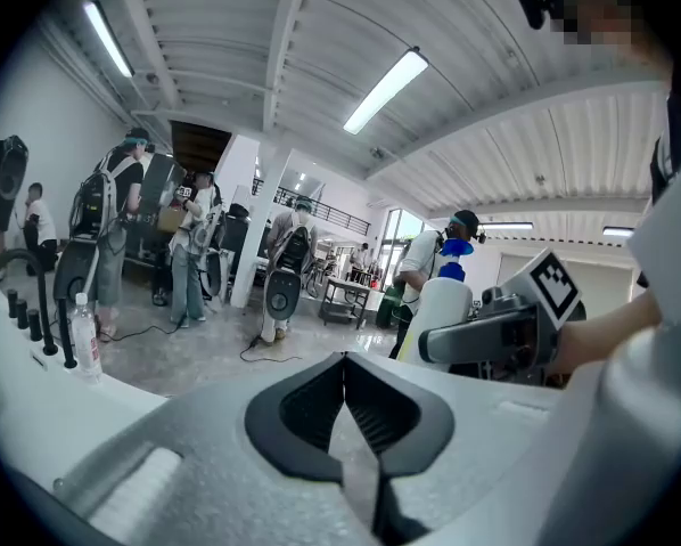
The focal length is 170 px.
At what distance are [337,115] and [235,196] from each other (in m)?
2.87

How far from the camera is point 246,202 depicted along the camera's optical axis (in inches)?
141.83

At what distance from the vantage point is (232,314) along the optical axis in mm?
2119

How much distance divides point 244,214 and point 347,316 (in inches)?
100.23

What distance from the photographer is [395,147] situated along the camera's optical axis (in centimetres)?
209.0

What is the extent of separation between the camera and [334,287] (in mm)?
2904

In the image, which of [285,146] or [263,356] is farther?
[285,146]

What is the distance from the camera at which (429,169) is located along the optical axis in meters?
2.28

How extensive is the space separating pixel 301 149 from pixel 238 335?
2.79 meters

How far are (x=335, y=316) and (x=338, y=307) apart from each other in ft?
0.58

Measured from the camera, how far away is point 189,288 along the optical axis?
149.8 centimetres

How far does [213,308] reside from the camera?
76.47 inches

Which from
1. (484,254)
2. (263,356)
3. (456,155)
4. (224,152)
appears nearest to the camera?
(263,356)

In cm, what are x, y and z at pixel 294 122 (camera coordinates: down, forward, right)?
(-223.0, 203.4, -70.7)

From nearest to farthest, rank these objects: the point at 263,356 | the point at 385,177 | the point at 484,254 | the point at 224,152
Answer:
the point at 263,356 → the point at 224,152 → the point at 385,177 → the point at 484,254

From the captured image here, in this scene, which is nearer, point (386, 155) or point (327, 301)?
point (386, 155)

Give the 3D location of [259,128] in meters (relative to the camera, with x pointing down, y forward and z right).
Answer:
(-2.219, 2.051, -1.277)

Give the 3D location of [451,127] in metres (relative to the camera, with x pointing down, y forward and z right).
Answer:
(-1.597, 1.323, 1.197)

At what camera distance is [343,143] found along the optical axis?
2.31 meters

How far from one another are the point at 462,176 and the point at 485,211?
39.59 inches

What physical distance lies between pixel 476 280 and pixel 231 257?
541.9 centimetres

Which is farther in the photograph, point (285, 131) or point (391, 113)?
point (285, 131)

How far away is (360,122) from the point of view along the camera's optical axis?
1478 millimetres
